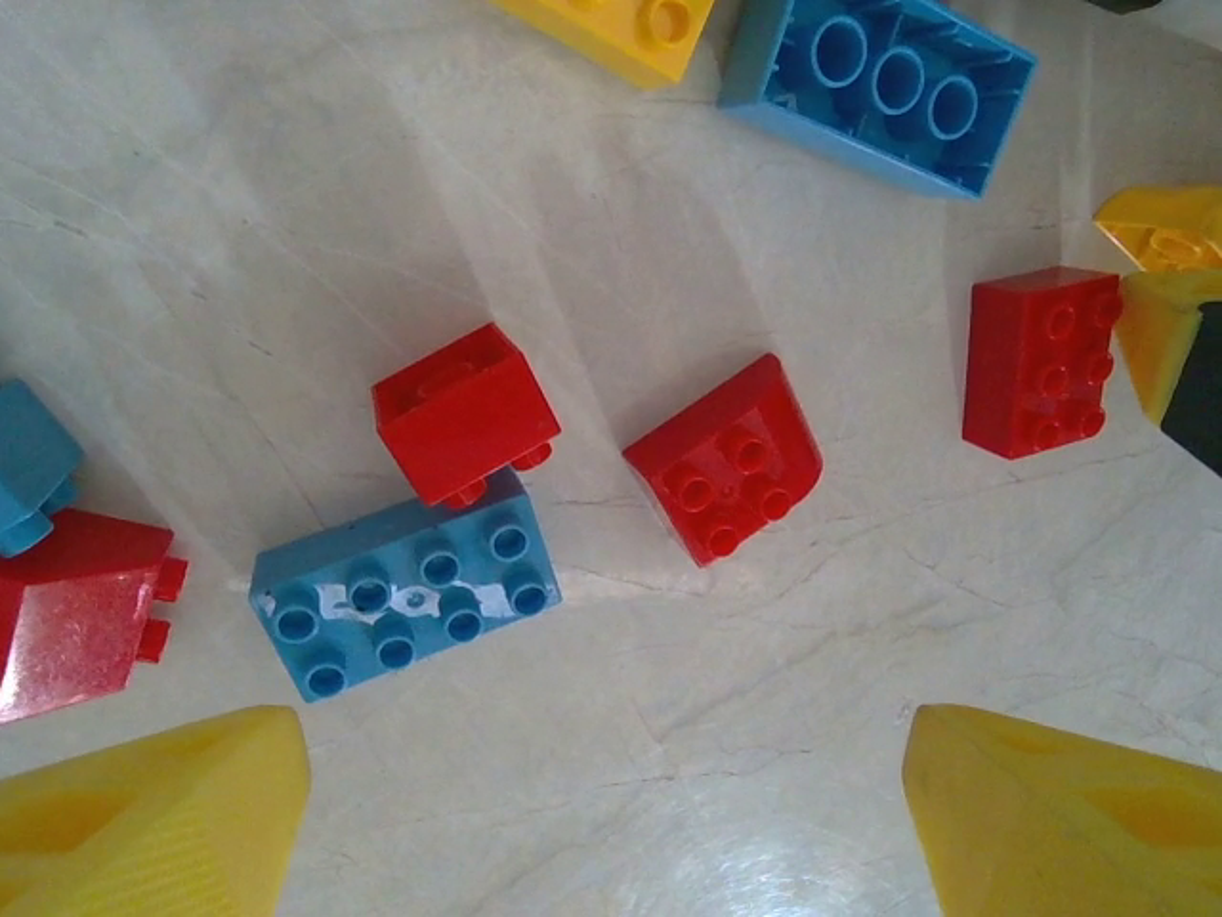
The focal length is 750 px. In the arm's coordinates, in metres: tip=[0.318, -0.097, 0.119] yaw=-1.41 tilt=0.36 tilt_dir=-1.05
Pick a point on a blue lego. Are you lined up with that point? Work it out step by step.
Blue lego: pixel (898, 90)
Going straight down, the gripper lands at: (480, 506)
Error right in the image ≈ 0.095 m
Error up in the image ≈ 0.087 m
Image right, in the arm's axes = (cos(yaw), sin(yaw)) = (cos(-1.41), sin(-1.41)) = (0.160, -0.987)
Image up, in the arm's axes = (-sin(yaw), cos(yaw)) = (0.987, 0.160)
Move = error right * image right + error up * image up = 0.095 * (0.160, -0.987) + 0.087 * (0.987, 0.160) = (0.101, -0.080) m
Target = tip + move = (0.318, -0.097) + (0.101, -0.080) = (0.419, -0.177) m
Distance to move = sqrt(0.101^2 + (-0.080)^2) = 0.129 m
Lined up (within 0.02 m)? 0.129 >= 0.02, so no
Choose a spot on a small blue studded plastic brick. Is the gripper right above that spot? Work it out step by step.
Small blue studded plastic brick: pixel (375, 593)
Going straight down, the gripper lands at: (480, 506)
Error right in the image ≈ -0.024 m
Error up in the image ≈ -0.016 m
Image right, in the arm's axes = (cos(yaw), sin(yaw)) = (cos(-1.41), sin(-1.41)) = (0.160, -0.987)
Image up, in the arm's axes = (-sin(yaw), cos(yaw)) = (0.987, 0.160)
Move = error right * image right + error up * image up = -0.024 * (0.160, -0.987) + (-0.016) * (0.987, 0.160) = (-0.020, 0.021) m
Target = tip + move = (0.318, -0.097) + (-0.020, 0.021) = (0.298, -0.076) m
Distance to move = sqrt((-0.020)^2 + 0.021^2) = 0.029 m
Lined up (within 0.02 m)? 0.029 >= 0.02, so no
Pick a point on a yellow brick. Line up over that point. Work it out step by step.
Yellow brick: pixel (642, 39)
Going straight down, the gripper lands at: (480, 506)
Error right in the image ≈ 0.035 m
Error up in the image ≈ 0.094 m
Image right, in the arm's axes = (cos(yaw), sin(yaw)) = (cos(-1.41), sin(-1.41)) = (0.160, -0.987)
Image up, in the arm's axes = (-sin(yaw), cos(yaw)) = (0.987, 0.160)
Move = error right * image right + error up * image up = 0.035 * (0.160, -0.987) + 0.094 * (0.987, 0.160) = (0.098, -0.020) m
Target = tip + move = (0.318, -0.097) + (0.098, -0.020) = (0.416, -0.117) m
Distance to move = sqrt(0.098^2 + (-0.020)^2) = 0.100 m
Lined up before the move (within 0.02 m)? 0.100 >= 0.02, so no
